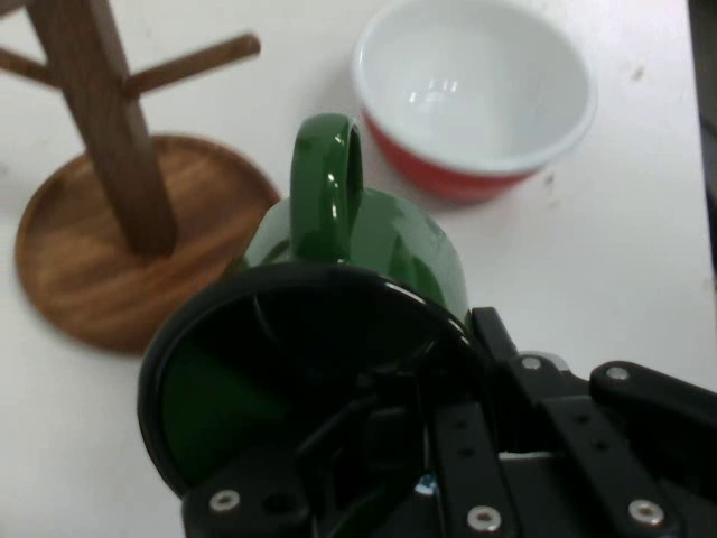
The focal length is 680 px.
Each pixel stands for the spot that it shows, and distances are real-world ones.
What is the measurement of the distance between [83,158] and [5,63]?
5.57 inches

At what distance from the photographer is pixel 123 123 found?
0.897ft

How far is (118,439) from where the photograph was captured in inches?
13.30

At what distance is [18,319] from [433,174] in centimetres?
24.0

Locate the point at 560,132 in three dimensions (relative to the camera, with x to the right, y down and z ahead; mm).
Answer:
(118, -79, 400)

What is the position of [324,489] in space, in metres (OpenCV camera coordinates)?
(-0.006, 0.041, 0.125)

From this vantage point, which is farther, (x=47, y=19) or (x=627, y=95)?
(x=627, y=95)

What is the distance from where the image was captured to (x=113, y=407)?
34.5 cm

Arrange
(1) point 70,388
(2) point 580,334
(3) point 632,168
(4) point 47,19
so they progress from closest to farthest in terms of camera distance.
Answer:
(4) point 47,19 < (1) point 70,388 < (2) point 580,334 < (3) point 632,168

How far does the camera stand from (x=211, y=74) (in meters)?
0.47

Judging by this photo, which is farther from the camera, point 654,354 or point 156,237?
point 654,354

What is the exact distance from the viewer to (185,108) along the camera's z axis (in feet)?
1.48

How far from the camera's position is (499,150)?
0.45m

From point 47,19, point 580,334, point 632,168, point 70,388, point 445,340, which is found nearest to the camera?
point 445,340

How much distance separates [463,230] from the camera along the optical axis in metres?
0.43

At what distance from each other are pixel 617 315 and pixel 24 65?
1.105ft

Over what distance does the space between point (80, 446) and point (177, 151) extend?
0.575 ft

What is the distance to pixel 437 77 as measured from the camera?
46.5cm

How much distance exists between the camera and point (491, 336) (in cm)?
17.1

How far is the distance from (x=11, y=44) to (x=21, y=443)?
278 mm

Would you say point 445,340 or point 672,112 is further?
point 672,112

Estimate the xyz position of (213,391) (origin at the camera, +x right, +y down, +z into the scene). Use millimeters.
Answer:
(-39, 33, 182)

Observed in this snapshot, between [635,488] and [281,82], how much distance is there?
0.42 m
